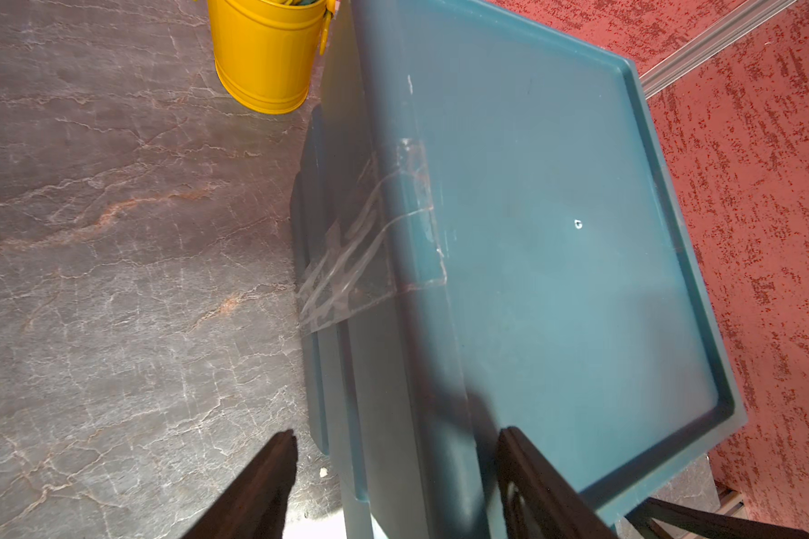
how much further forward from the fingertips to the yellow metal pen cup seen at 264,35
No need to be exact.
23 centimetres.
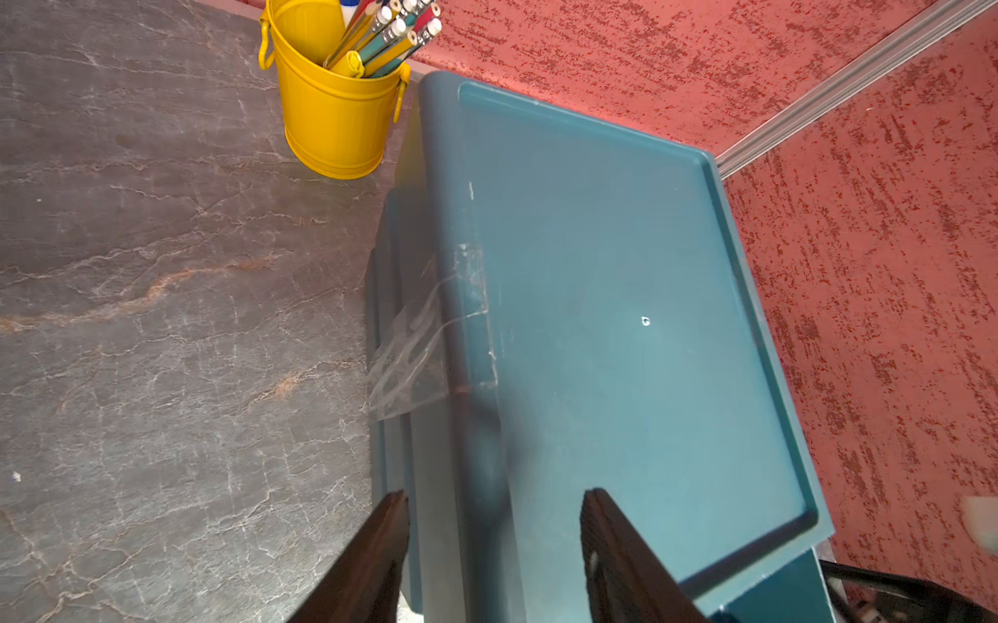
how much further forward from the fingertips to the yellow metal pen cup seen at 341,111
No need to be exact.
25 centimetres.
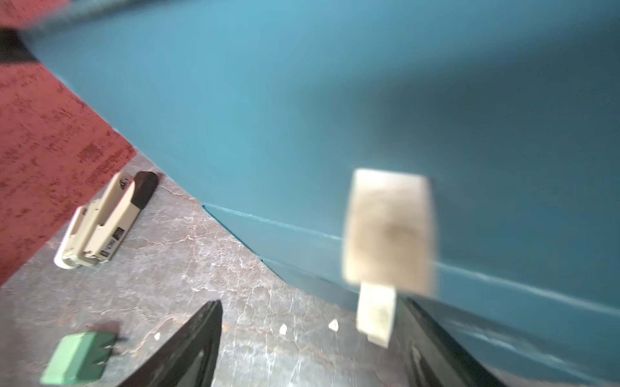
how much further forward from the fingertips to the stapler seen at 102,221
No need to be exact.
21 centimetres.
